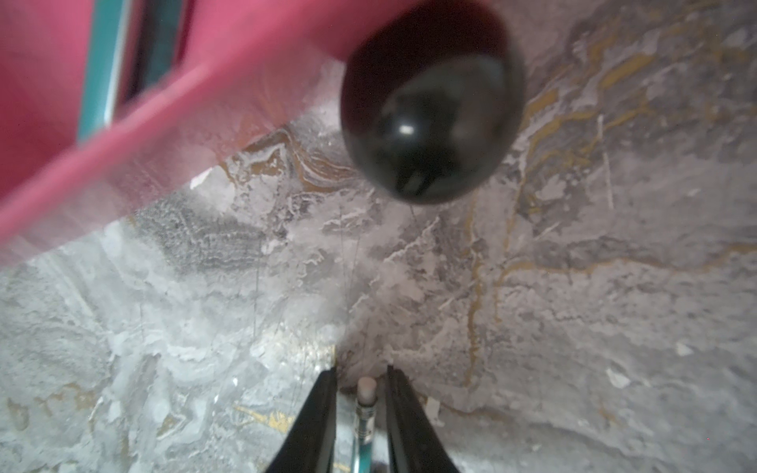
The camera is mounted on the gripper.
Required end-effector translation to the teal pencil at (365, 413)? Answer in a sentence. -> Shift 0 mm right, 13 mm down and 2 mm back.
